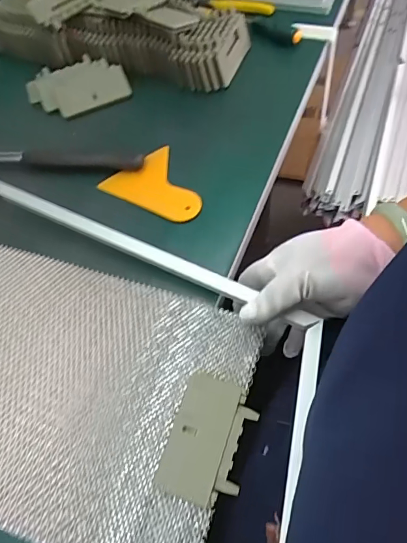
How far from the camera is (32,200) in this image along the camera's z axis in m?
0.41

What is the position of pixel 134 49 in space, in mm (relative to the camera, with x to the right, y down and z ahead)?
(-81, -262, 506)

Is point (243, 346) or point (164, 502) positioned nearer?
point (164, 502)

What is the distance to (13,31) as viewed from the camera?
1.729ft

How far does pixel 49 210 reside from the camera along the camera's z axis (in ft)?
1.32

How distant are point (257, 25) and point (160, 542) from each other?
1.836 ft

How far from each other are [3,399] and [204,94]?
0.38 meters

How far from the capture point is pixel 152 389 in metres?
0.34

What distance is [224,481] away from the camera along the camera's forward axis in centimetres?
29.9

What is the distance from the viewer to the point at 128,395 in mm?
335

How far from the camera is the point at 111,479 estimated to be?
307 millimetres

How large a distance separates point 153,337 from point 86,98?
1.027 feet

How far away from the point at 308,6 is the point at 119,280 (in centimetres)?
44.7

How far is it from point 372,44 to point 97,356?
71.8 cm

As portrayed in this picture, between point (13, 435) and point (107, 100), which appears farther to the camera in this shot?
point (107, 100)

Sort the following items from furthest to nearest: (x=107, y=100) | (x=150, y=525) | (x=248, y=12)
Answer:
(x=248, y=12) → (x=107, y=100) → (x=150, y=525)

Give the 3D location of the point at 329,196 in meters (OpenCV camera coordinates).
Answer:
(0.171, -0.103, 0.584)

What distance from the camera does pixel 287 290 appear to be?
12.68 inches

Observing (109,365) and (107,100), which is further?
(107,100)

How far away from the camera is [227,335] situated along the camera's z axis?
0.36 m

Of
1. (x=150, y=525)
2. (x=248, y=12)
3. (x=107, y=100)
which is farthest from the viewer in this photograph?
(x=248, y=12)

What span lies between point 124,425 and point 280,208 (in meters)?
1.04

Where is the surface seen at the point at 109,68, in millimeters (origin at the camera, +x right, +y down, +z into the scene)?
(-111, -241, 510)
